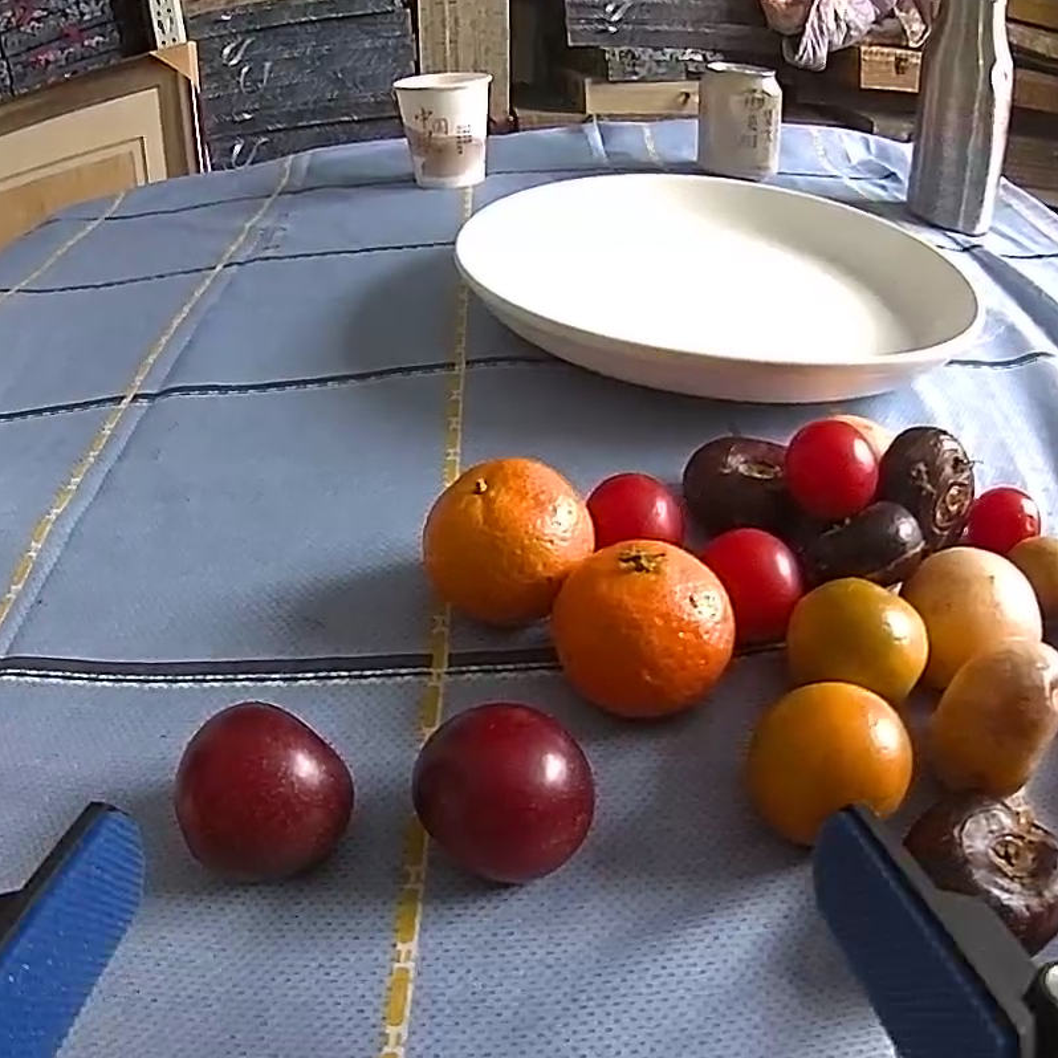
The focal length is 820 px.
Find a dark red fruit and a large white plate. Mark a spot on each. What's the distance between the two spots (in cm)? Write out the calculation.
Dark red fruit: at (504, 790), depth ≈ 16.0 cm
Large white plate: at (719, 288), depth ≈ 37.9 cm
Offset in the image plane ≈ 22.3 cm
Depth offset = 37.9 - 16.0 = 21.9 cm
Straight-line distance = sqrt(offset in the image plane^2 + depth offset^2) = sqrt(22.3^2 + 21.9^2) = 31.3 cm
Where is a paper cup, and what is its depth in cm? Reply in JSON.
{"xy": [438, 109], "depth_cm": 50.9}
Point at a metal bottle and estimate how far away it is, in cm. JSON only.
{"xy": [961, 126], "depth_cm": 43.1}
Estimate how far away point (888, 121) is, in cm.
116.4
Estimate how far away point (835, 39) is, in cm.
105.2
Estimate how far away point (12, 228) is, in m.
1.18
